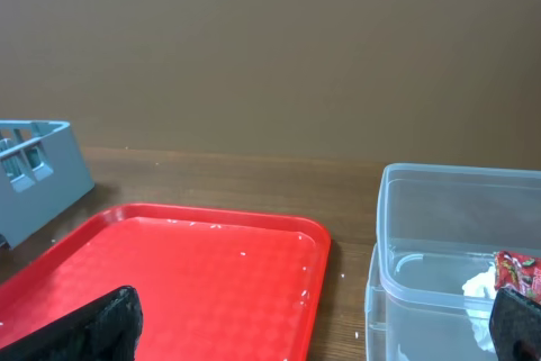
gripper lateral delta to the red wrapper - right 19.5 centimetres
